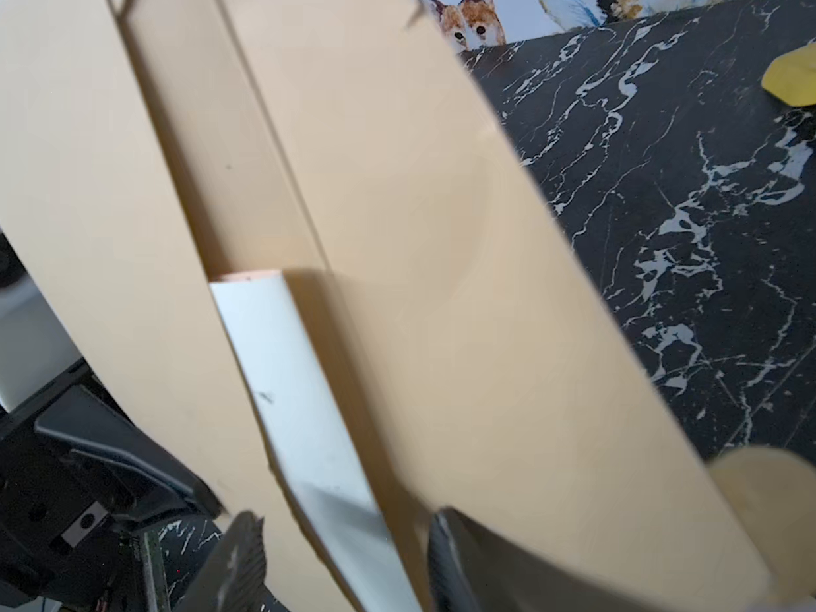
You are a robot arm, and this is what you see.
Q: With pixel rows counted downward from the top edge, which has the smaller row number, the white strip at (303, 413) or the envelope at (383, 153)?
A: the envelope
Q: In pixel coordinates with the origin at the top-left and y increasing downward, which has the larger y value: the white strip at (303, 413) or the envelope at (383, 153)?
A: the white strip
